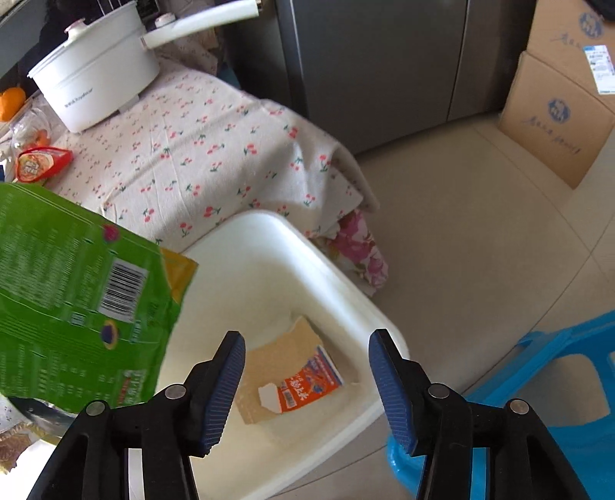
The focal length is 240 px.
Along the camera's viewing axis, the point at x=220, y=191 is 22.8 centimeters out.
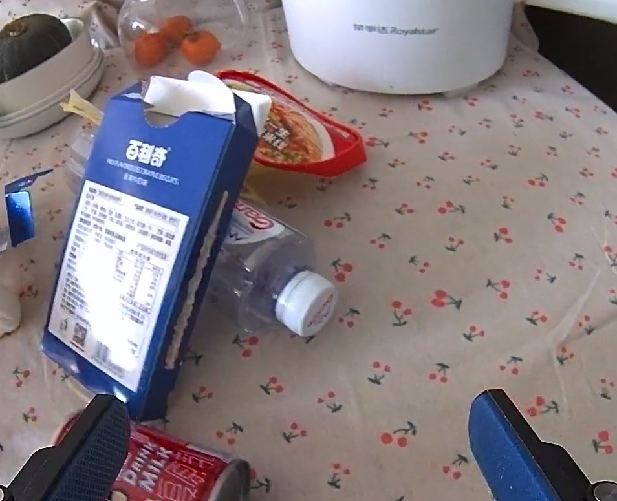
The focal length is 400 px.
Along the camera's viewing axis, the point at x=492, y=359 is 23.1 centimeters out.
